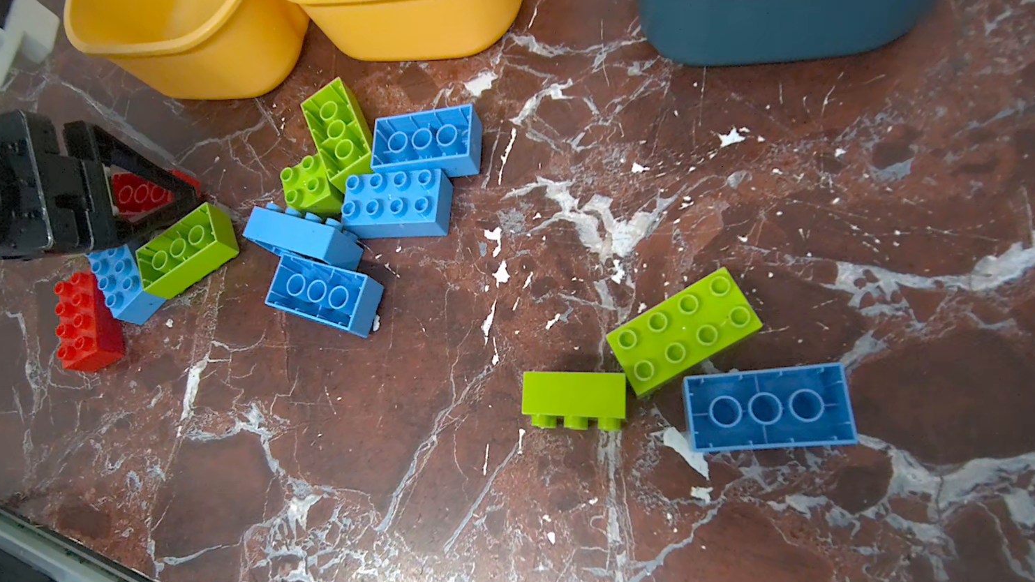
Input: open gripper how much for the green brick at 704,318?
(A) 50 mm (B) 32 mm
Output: B
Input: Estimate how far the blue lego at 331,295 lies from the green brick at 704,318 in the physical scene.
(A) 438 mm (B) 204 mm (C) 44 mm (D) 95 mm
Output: B
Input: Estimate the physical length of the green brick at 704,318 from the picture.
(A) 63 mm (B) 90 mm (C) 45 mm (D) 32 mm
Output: A
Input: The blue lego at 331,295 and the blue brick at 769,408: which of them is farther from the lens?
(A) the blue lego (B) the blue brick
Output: A
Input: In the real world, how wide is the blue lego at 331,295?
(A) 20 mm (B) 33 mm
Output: B
